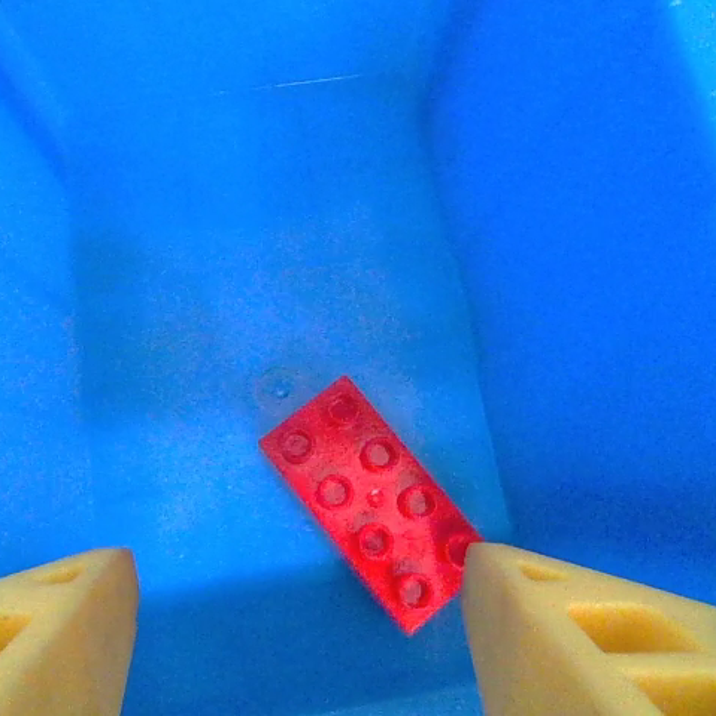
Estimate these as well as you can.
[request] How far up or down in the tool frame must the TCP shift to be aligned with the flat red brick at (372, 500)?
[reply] You'd move 0.030 m down.
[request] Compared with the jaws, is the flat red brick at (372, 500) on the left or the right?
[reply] My answer: right.
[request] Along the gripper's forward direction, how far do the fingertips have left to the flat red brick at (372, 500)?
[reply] 0.056 m in the pointing direction.
